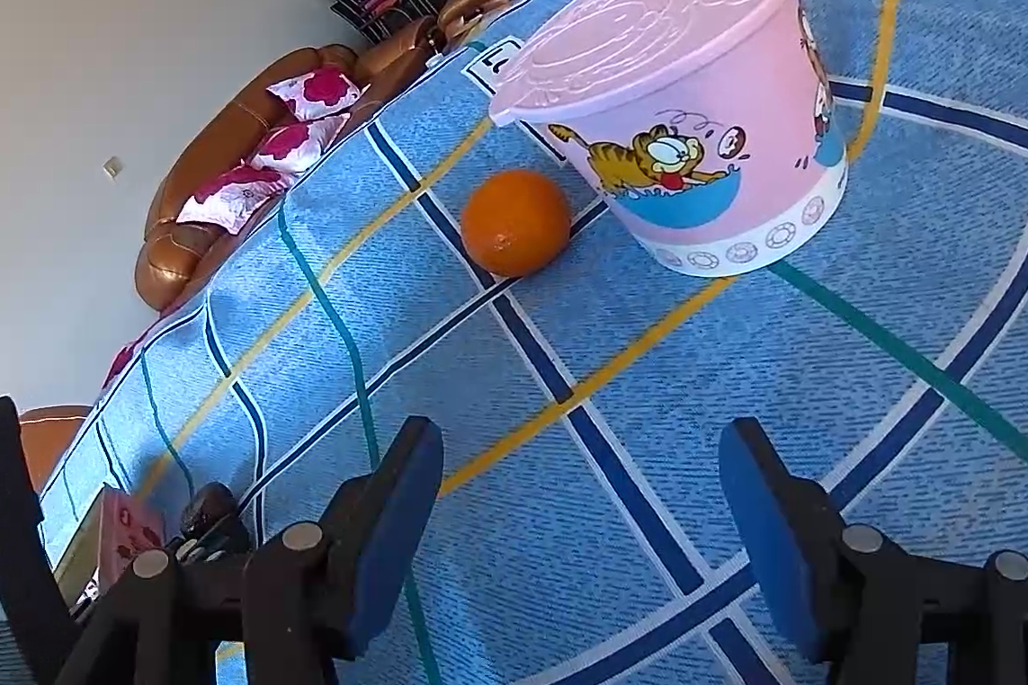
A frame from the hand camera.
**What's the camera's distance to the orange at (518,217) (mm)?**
About 217 mm

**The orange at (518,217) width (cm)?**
About 4.6 cm

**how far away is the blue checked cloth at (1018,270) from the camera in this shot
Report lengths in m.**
About 0.115 m

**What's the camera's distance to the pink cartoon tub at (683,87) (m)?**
About 0.125 m

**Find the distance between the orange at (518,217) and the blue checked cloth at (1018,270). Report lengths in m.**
About 0.177 m

